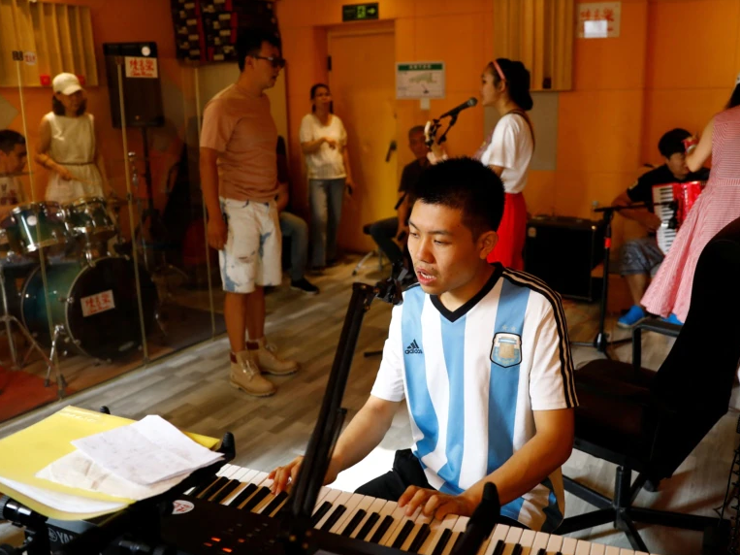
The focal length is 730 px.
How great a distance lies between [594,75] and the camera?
5038 millimetres

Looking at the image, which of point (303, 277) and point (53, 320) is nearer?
point (53, 320)

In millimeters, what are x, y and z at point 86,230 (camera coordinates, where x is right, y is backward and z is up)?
(-1360, -3573, 226)

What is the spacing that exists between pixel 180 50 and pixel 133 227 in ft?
8.51

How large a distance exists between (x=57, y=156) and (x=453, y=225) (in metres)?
2.75

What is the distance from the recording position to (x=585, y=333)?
422 cm

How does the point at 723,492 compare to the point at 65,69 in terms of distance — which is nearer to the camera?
the point at 723,492

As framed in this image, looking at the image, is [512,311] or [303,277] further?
[303,277]

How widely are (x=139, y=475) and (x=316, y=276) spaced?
16.0 ft

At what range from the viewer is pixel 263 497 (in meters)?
1.19

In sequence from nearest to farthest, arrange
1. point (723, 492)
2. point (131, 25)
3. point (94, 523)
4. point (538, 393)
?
point (94, 523) < point (538, 393) < point (723, 492) < point (131, 25)

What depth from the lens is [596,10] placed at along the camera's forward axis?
4.91 metres

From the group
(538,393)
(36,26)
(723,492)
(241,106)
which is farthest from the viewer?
(36,26)

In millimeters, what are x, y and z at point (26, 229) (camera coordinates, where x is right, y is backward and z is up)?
(-1525, -3320, 214)

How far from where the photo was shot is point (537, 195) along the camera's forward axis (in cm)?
548

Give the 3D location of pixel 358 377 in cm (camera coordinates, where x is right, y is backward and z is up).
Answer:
(-6, -367, -51)

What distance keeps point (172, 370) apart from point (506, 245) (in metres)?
1.88

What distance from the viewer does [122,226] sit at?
12.9ft

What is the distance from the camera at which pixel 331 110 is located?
624 cm

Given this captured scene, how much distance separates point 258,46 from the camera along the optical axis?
3.18 metres

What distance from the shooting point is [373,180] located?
6418 millimetres

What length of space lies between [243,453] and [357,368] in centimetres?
104

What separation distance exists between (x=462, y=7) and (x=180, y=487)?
5084 mm
